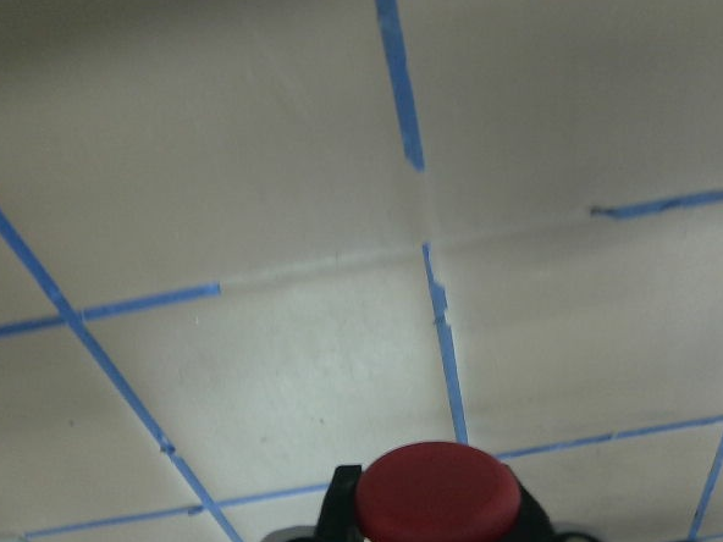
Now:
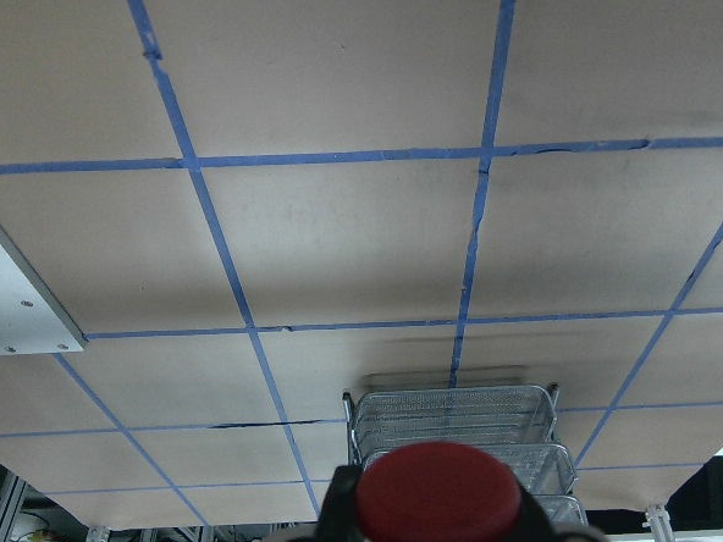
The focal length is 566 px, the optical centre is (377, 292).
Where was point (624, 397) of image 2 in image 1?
out of view
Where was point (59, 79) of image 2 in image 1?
[96, 475]
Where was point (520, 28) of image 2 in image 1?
[468, 391]
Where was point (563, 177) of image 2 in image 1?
[542, 469]
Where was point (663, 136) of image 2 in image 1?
[623, 431]
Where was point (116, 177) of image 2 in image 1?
[149, 525]
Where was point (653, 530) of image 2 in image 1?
out of view
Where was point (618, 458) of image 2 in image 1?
out of view
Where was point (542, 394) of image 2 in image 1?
out of view
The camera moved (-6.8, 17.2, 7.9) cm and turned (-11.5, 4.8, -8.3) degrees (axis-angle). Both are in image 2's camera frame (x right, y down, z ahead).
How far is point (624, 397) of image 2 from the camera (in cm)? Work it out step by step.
Match in image 1: out of view, so can't triangulate
Estimated depth ≈ 80.3 cm
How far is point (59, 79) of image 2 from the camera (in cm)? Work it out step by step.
Match in image 1: (96, 475)
Lens distortion: small
Corrected for the turn = (96, 475) rotated by (11.5, -4.8, 8.3) degrees = (30, 316)
Parallax in y = 316 - 79 = 237 px
Pixels from centre = 316 - 292 = 24 px
Depth = (focal length × move down - pixels from centre × move ahead) / parallax = (566 × 17.2 - 24 × 7.9) / 237 = (9735.2 - 189.6) / 237 = 9545.6 / 237 = 40.3 cm
